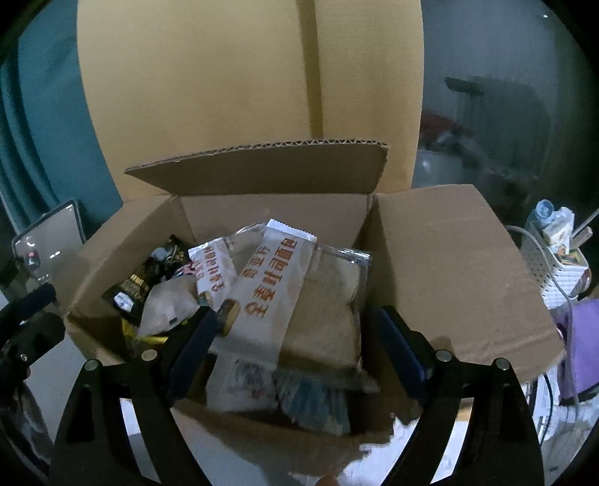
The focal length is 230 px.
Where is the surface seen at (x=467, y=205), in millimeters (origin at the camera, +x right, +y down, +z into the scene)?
(161, -36, 171)

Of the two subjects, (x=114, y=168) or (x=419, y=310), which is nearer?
(x=419, y=310)

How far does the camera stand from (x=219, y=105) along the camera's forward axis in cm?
23.0

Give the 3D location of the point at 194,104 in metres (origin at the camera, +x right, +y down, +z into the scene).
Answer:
(-0.119, -0.164, 0.215)

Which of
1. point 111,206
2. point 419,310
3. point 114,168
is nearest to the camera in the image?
point 419,310

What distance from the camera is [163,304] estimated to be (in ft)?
0.627

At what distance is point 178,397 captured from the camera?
0.203 ft

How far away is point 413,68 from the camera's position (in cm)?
12.9

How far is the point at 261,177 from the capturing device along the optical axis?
223mm

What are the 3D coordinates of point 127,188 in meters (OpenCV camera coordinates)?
(-0.275, -0.091, 0.295)

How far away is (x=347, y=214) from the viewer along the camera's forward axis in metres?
0.269

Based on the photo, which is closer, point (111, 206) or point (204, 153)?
point (204, 153)

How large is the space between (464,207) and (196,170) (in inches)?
10.27

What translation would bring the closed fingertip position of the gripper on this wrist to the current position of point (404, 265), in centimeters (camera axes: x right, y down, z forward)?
(7.3, -2.1, 1.7)

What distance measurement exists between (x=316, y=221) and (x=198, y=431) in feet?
0.818

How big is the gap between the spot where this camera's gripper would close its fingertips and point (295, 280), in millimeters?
34

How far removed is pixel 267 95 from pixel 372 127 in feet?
0.451

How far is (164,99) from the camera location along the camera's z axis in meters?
0.199

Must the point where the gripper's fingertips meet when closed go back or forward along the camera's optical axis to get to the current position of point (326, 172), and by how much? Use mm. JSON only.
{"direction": "forward", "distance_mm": 73}

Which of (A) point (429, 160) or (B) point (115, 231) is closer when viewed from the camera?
(B) point (115, 231)

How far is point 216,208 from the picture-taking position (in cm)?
30.2

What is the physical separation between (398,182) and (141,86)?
1.062ft

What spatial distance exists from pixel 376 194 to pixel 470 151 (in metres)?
0.419

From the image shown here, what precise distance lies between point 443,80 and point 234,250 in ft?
1.986

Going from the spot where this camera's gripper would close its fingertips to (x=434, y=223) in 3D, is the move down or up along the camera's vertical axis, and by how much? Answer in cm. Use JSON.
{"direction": "up", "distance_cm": 5.4}

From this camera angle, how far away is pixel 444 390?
0.050 m

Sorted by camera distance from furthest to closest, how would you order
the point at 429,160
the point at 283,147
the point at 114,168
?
1. the point at 429,160
2. the point at 114,168
3. the point at 283,147
